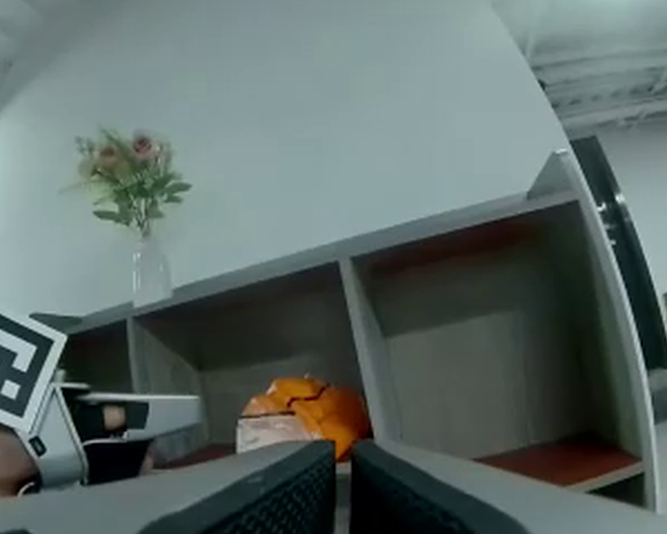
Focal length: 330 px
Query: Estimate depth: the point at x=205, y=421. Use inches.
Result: 19.7 in.
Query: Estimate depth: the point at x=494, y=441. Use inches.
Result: 14.9 in.
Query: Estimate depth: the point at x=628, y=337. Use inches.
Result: 10.1 in.
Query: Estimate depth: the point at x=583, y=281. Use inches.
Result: 12.5 in.
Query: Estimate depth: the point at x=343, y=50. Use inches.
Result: 22.9 in.
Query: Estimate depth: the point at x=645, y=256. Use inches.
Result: 97.0 in.
